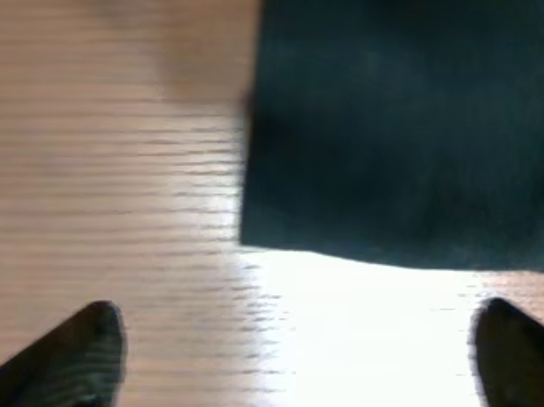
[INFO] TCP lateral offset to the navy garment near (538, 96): Right 2.5in
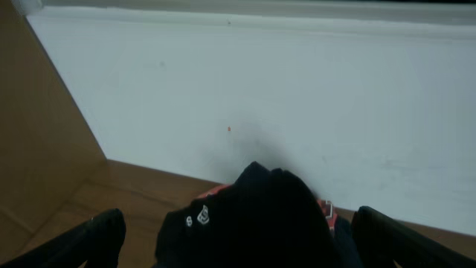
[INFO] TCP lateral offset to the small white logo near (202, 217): Left 1.8in
